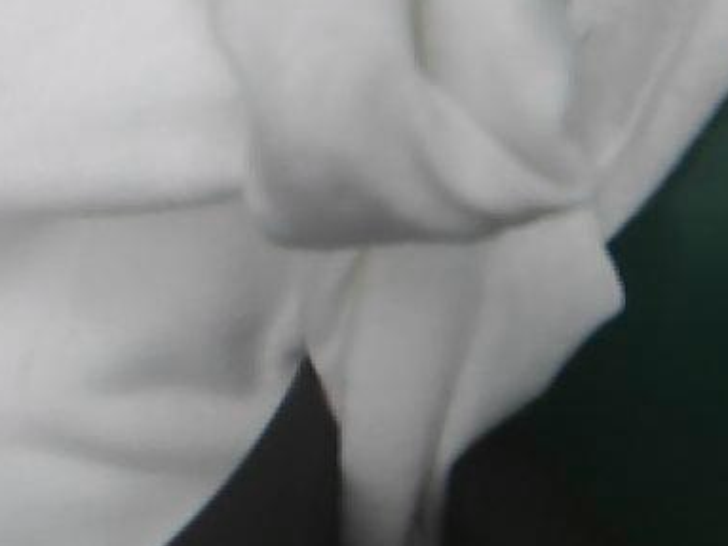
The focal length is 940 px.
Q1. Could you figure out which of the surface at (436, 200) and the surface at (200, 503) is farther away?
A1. The surface at (200, 503) is further.

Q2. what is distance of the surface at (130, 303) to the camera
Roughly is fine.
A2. Looks like 13 centimetres.

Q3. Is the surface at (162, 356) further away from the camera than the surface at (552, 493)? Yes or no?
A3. yes

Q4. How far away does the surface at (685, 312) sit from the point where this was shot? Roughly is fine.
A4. 11 centimetres.

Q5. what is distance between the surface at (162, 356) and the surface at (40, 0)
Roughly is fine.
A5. 5 centimetres

